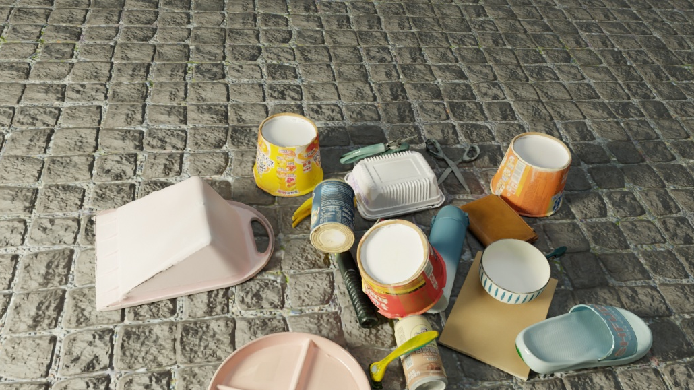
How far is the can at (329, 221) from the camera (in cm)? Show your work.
Opposite edges: (332, 179), (331, 253)
Real span ≈ 12.7 cm
Apparent span = √((332 - 331)² + (253 - 179)²) = 74 px
Focal length ≈ 620 px
Distance = focal length × real span / apparent span = 620 × 12.7 / 74 = 106.4 cm
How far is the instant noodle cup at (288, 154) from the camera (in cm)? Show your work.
Opposite edges: (287, 112), (287, 197)
Real span ≈ 16.1 cm
Apparent span = 197 - 112 = 85 px
Distance = focal length × real span / apparent span = 620 × 16.1 / 85 = 117.4 cm
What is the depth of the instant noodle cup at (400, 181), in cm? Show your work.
Opposite edges: (354, 193), (435, 175)
Real span ≈ 16.2 cm
Apparent span = √((435 - 354)² + (193 - 175)²) = 83 px
Distance = focal length × real span / apparent span = 620 × 16.2 / 83 = 121.0 cm
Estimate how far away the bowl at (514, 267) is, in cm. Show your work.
Opposite edges: (479, 271), (551, 271)
Real span ≈ 12.0 cm
Apparent span = 551 - 479 = 72 px
Distance = focal length × real span / apparent span = 620 × 12.0 / 72 = 103.3 cm
